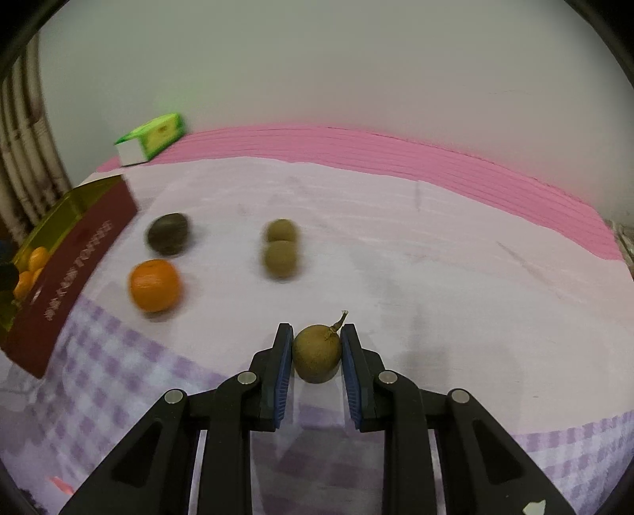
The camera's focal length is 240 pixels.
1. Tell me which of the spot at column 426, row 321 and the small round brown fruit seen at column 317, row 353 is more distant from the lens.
The spot at column 426, row 321.
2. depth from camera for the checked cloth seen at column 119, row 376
10.7 centimetres.
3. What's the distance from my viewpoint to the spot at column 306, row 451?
9.2 centimetres.
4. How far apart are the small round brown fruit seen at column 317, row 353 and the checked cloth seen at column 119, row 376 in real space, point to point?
13.1 centimetres.
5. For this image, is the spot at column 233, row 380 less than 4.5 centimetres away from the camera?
No.
